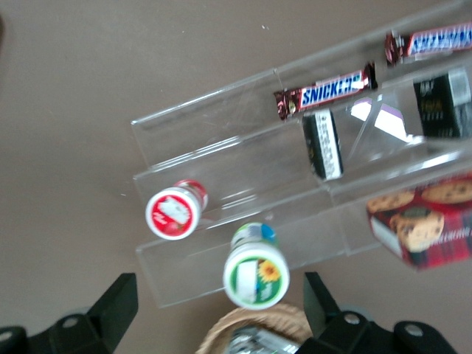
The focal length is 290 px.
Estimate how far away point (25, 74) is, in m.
0.451
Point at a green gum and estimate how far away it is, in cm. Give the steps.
Location: (256, 274)
Edge pixels: (224, 266), (287, 266)
Span in pixels = 287 - 224 = 63 px
Actual span ~ 5.4 cm
Depth = focal length * actual span / span in pixels = 290 * 5.4 / 63 = 24.9 cm
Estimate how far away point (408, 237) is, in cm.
22.7
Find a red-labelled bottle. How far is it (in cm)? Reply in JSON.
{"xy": [174, 212], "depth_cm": 29.7}
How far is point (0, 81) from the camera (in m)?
0.454
